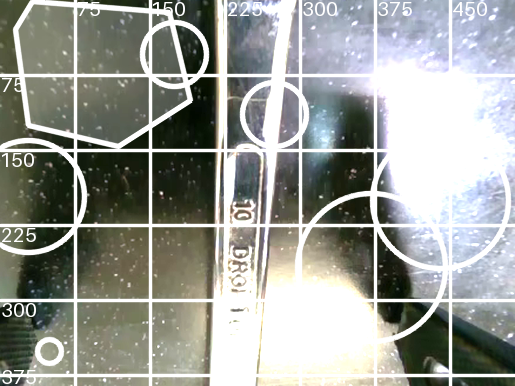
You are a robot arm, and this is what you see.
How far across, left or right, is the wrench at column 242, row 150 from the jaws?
It comes to 0.7 cm right.
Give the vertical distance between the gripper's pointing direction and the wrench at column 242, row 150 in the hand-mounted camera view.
Should be 4.9 cm up.
